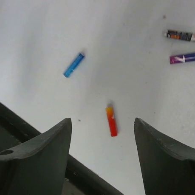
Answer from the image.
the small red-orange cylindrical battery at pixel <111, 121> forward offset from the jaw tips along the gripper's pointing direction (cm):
5.2
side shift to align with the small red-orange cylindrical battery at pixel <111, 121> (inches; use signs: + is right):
0.5
